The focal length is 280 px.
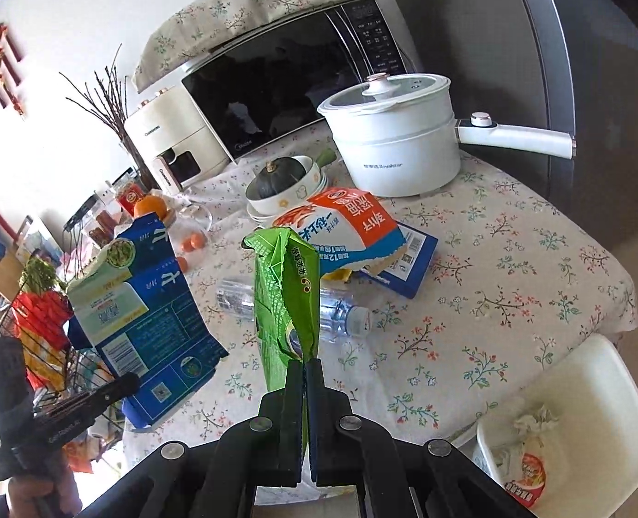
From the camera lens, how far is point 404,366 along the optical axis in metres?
0.268

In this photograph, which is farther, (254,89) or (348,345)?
(254,89)

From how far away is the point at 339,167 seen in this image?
63.9 centimetres

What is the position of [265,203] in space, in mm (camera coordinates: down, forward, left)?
(-104, 509, 96)

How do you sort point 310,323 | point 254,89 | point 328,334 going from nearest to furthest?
point 310,323, point 328,334, point 254,89

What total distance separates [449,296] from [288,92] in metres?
0.515

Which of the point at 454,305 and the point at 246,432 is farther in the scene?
the point at 454,305

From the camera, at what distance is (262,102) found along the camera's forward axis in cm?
54.5

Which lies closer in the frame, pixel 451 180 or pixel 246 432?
pixel 246 432

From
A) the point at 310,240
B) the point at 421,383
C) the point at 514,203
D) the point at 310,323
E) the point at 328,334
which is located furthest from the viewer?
the point at 514,203

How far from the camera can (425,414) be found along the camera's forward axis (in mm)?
222

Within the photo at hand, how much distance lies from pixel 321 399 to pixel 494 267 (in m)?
0.312

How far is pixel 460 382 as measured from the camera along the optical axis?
23.0 cm

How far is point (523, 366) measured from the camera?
210mm

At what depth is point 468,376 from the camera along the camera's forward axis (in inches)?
9.11

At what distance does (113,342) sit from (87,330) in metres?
0.029

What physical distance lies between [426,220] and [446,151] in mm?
123

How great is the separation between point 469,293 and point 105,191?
1235 millimetres

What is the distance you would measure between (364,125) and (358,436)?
1.330 ft

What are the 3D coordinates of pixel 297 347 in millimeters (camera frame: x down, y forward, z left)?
(38, 119, 9)

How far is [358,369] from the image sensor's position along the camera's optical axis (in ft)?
0.944

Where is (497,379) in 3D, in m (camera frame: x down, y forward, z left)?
(0.107, 0.214, -0.173)

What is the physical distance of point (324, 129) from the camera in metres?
0.630
